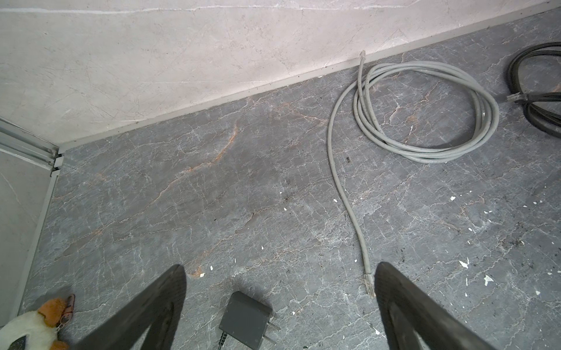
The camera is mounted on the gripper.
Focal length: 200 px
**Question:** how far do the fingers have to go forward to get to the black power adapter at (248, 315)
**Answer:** ~2.5 in

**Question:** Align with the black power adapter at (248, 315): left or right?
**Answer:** Left

